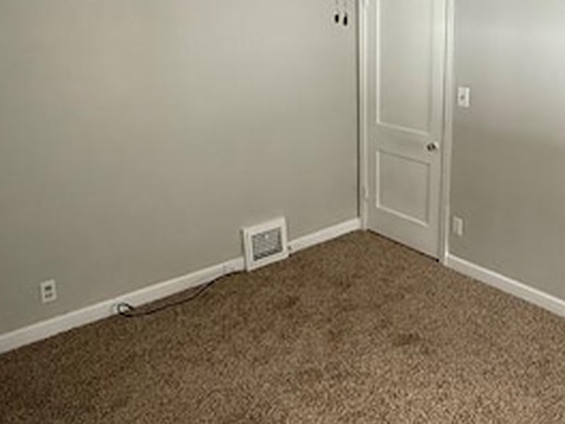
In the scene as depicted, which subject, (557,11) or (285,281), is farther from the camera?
(285,281)

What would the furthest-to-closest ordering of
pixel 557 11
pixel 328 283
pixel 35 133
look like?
1. pixel 328 283
2. pixel 35 133
3. pixel 557 11

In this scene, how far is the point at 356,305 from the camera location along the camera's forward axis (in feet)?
10.9

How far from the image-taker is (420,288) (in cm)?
343

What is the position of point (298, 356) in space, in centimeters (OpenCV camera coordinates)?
(12, 68, 293)

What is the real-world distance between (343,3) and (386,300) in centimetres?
198

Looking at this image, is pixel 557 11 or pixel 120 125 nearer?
pixel 557 11

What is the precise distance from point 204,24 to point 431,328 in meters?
2.12

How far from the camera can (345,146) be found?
403 centimetres

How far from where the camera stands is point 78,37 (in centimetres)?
291

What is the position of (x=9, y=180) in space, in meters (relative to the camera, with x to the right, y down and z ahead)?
(-1.26, -0.19, 2.99)

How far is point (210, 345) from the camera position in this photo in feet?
10.1

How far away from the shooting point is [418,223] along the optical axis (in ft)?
12.5

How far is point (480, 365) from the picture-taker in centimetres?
271

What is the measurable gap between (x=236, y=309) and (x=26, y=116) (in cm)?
148

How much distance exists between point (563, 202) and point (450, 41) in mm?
1145

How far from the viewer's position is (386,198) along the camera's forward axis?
4.03 meters

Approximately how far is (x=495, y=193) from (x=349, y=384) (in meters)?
1.37

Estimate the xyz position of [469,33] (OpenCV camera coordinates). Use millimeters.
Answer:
(1104, -1045, 2990)

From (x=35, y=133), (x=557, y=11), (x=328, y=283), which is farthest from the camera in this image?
(x=328, y=283)

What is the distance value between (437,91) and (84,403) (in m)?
2.43

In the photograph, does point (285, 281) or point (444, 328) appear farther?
point (285, 281)

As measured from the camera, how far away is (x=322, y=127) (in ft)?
12.7
